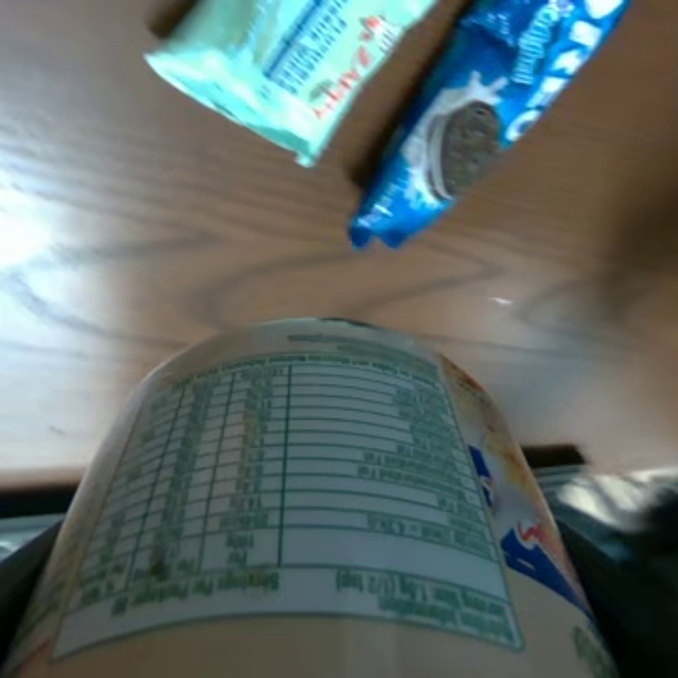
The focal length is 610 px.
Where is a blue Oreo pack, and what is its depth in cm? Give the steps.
Pixel: (524, 40)
Edges: (432, 73), (513, 141)
Apparent size = √((513 − 432)² + (141 − 73)²) = 106 px
True size ≈ 4.9 cm
Distance = focal length × true size ÷ apparent size = 610 × 4.9 ÷ 106 = 28.2 cm
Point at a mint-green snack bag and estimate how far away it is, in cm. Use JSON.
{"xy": [274, 59], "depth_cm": 23.0}
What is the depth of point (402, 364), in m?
0.086
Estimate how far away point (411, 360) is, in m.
0.087
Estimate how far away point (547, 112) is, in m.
0.321
